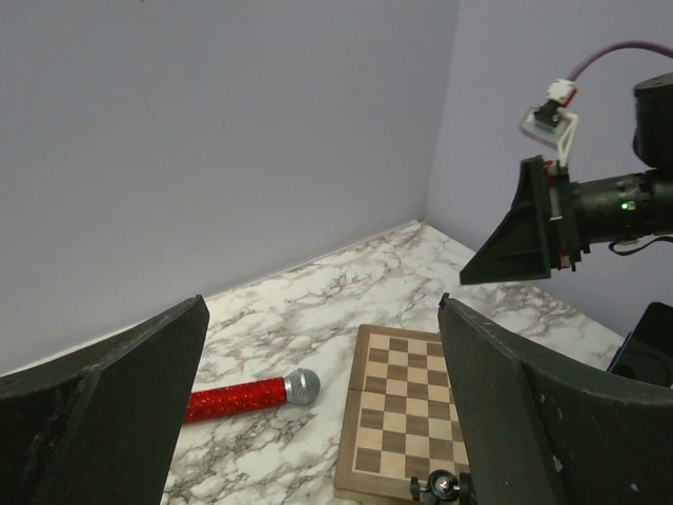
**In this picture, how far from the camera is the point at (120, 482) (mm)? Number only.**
93

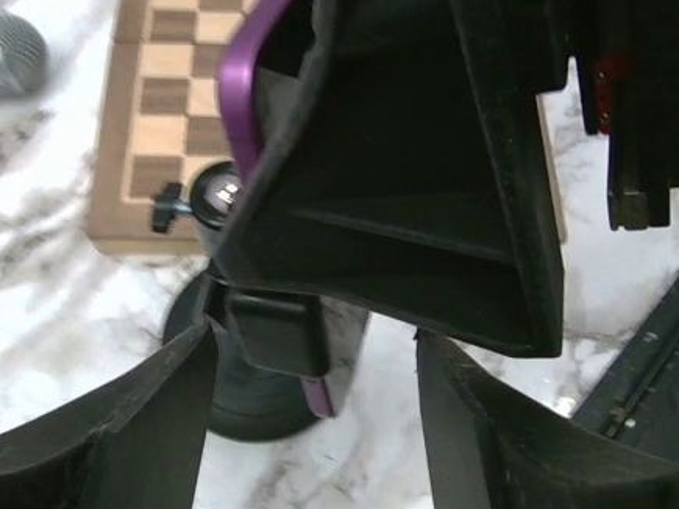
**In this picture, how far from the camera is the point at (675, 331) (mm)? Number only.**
382

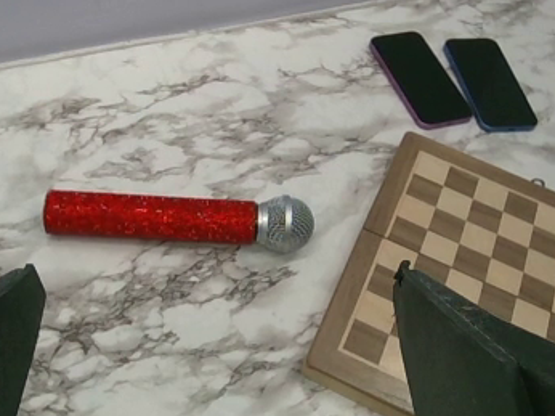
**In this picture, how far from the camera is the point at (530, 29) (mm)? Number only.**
842

